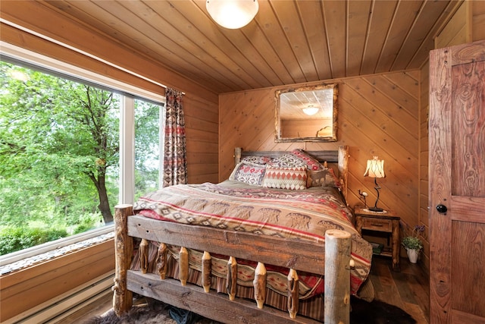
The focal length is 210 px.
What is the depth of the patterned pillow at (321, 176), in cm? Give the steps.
Endpoints: (306, 181), (339, 181)
Real span ≈ 39.0 cm
Span in the image = 339 - 306 = 33 px
Depth = focal length × real span / span in the image = 210 × 39.0 / 33 = 248.2 cm
